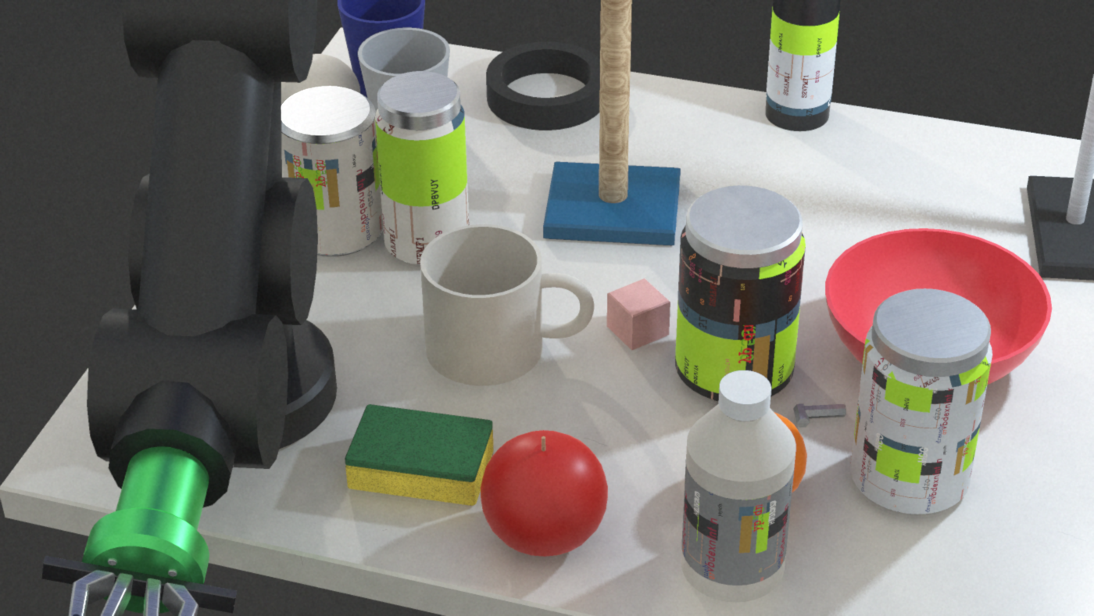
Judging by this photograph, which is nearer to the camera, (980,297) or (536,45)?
(980,297)

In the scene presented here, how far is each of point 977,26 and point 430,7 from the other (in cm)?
85.0

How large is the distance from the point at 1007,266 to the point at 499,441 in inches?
15.19

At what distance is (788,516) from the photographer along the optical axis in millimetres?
1199

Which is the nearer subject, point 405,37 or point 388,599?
point 388,599

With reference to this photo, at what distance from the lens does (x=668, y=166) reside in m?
1.585

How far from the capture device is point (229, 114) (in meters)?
1.212

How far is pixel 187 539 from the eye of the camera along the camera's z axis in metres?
1.111

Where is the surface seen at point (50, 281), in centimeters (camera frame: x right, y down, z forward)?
(-64.5, -3.5, 256.6)

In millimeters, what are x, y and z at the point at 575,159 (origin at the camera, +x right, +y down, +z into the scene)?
(23, -120, 1594)

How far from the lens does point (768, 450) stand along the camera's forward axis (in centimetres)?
115.5

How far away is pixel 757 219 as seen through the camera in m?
1.303

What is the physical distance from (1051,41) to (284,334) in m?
1.983

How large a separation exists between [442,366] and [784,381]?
237mm

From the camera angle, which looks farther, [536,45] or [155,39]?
[536,45]

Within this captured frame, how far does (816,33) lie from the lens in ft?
5.135

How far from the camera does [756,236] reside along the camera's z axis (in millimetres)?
1288
